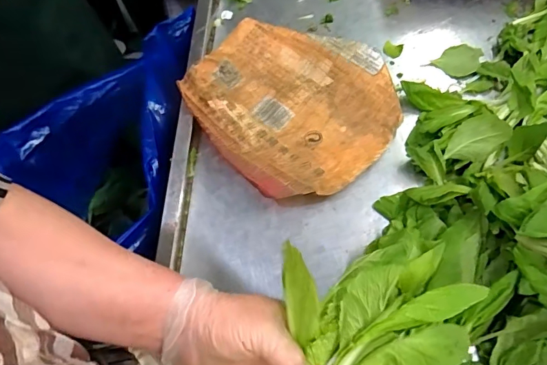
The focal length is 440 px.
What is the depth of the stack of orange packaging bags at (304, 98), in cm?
59.4
